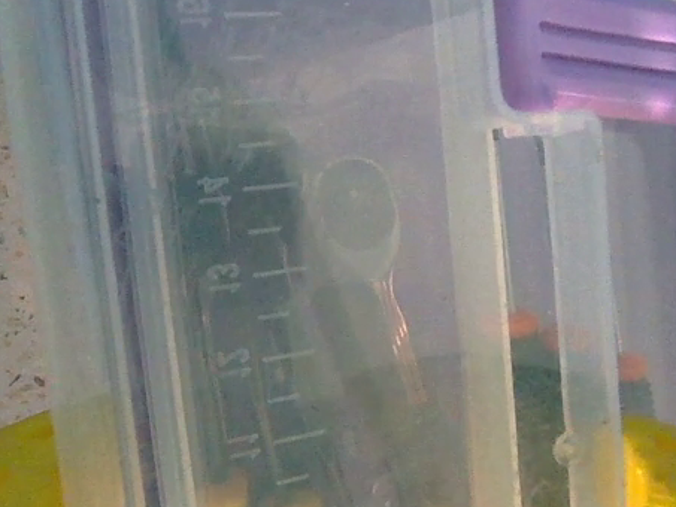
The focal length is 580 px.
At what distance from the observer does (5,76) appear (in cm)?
15.6

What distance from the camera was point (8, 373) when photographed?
164 mm

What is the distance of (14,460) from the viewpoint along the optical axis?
75 millimetres

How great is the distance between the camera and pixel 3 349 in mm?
163

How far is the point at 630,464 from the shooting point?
0.08m

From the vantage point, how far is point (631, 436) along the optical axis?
82 millimetres

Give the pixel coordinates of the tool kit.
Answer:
(290, 172)

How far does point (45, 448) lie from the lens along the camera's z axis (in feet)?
0.26
